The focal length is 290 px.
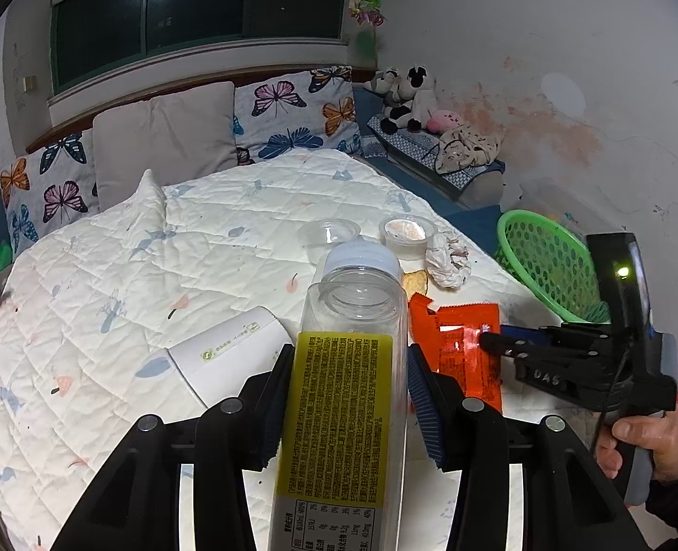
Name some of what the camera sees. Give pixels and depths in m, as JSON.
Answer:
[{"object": "orange foil snack wrapper", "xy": [458, 334], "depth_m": 0.248}, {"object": "white paper cup", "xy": [227, 353], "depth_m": 0.178}, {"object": "white quilted bed", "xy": [161, 250], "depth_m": 0.323}]

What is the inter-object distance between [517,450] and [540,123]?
1.205 meters

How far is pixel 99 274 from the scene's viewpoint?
0.292 metres

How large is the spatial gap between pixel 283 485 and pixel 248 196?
0.425m

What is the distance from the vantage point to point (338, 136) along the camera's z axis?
3.773 ft

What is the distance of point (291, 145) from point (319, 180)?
698mm

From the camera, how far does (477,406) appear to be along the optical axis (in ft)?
0.238

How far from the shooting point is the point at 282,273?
314 mm

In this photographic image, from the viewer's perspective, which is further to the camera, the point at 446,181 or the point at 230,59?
the point at 230,59

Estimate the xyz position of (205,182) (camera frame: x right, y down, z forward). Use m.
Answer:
(-0.242, -0.166, 0.466)

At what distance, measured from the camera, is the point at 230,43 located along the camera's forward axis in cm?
127.5

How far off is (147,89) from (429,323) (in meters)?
1.910

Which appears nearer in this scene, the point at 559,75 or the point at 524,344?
the point at 524,344

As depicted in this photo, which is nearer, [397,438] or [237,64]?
[397,438]

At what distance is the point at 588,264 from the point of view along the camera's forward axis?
1.333 feet

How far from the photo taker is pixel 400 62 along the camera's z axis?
4.198ft

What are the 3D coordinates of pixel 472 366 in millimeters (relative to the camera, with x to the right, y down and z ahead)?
(116, 80, 227)

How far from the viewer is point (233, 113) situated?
93.5cm
